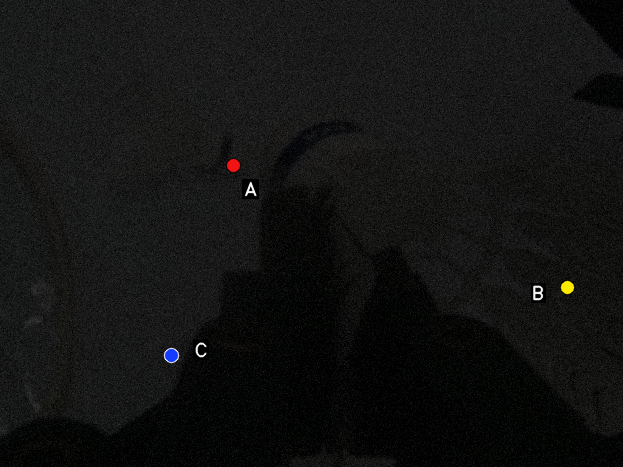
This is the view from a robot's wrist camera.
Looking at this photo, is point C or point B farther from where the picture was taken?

Point C.

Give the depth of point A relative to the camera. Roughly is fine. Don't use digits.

Thirty-seven centimetres.

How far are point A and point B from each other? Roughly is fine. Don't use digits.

Twenty-six centimetres.

